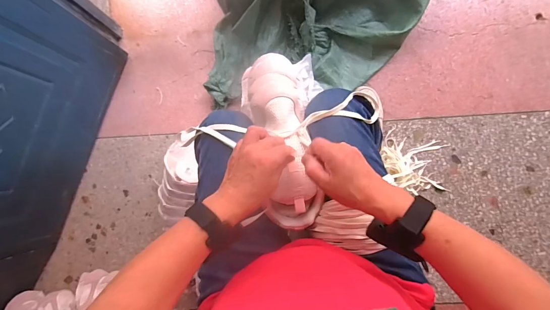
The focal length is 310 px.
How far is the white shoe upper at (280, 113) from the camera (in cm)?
51.6
